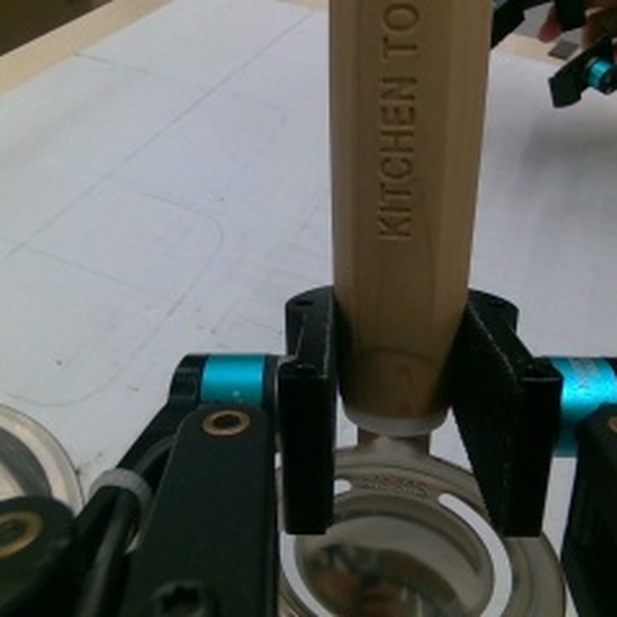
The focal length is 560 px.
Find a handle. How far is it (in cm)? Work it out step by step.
Location: (394, 194)
Endpoints: (332, 212), (474, 212)
Apparent size = 474 - 332 = 142 px
True size: about 2.2 cm
Depth = focal length * true size / apparent size = 560 * 2.2 / 142 = 8.7 cm
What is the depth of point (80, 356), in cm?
25.7
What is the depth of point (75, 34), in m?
0.50
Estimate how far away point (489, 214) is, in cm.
35.5
